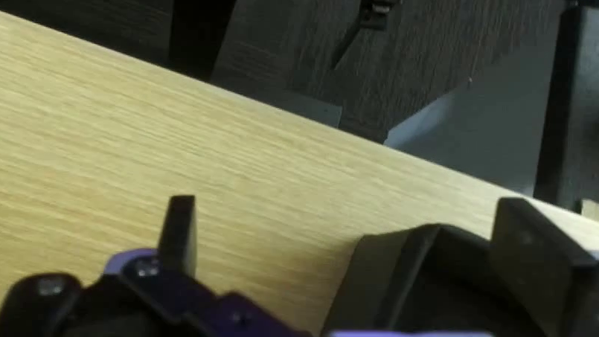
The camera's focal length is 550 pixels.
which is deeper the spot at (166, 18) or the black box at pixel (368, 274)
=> the spot at (166, 18)
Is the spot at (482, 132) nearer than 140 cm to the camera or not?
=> yep
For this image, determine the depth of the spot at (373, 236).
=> 25.4 cm
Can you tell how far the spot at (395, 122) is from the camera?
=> 123.8 cm
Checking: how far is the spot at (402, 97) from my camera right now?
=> 125.2 cm
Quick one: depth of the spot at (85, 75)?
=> 25.5 cm
